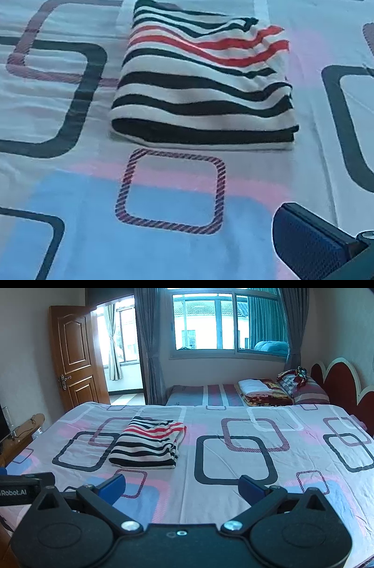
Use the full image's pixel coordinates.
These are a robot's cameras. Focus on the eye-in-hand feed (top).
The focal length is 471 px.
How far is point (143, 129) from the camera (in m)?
0.562
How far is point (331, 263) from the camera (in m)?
0.104
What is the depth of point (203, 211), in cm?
48.6
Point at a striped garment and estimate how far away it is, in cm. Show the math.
Pixel: (205, 78)
Edges: (121, 67), (292, 97)
Size in the image = sqrt((292 - 121)^2 + (97 - 67)^2) = 174 px
Actual size ≈ 21.8 cm
Distance = focal length * actual size / size in the image = 471 * 21.8 / 174 = 59.0 cm
